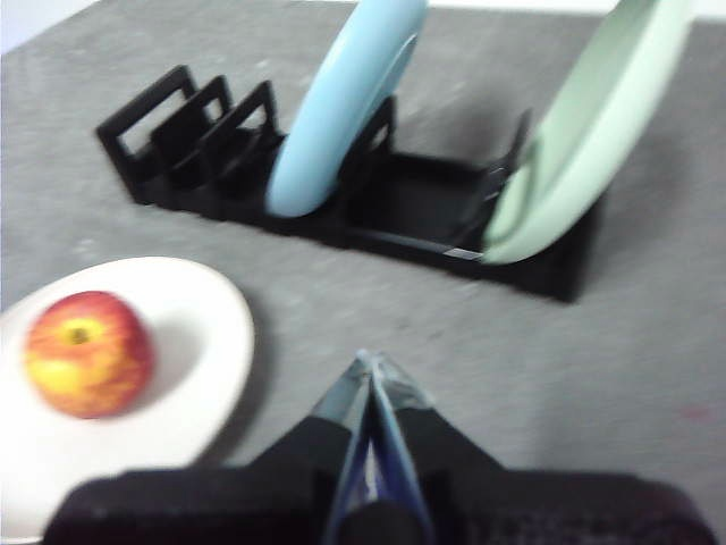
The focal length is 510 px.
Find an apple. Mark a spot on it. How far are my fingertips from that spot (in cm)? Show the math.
Where the fingertips would meet: pixel (371, 369), depth ≈ 13.4 cm
Apple: pixel (86, 352), depth ≈ 28.7 cm
Forward = object depth − fingertip depth = 28.7 − 13.4 = 15.3 cm
Right of the fingertips ≈ -15.9 cm
Down from the fingertips ≈ 2.0 cm
Total distance = √(forward² + right² + down²) = √(15.3² + (-15.9)² + 2.0²) = 22.2 cm
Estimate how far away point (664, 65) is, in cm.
23.6
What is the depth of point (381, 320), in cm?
36.1
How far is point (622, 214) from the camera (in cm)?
40.5
